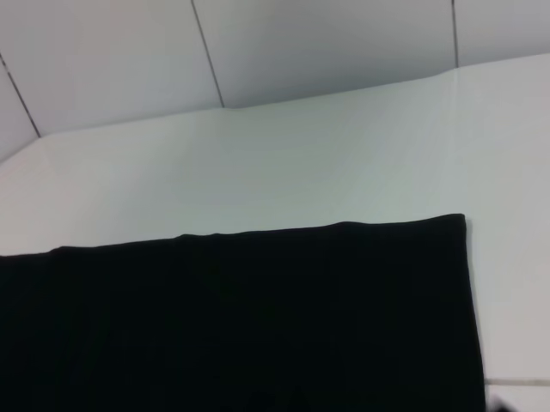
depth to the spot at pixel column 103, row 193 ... 70.7 cm
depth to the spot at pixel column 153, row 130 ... 90.6 cm
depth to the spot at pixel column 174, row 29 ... 85.8 cm
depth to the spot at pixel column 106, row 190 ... 71.4 cm
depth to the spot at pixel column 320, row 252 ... 46.0 cm
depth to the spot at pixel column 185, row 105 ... 93.5 cm
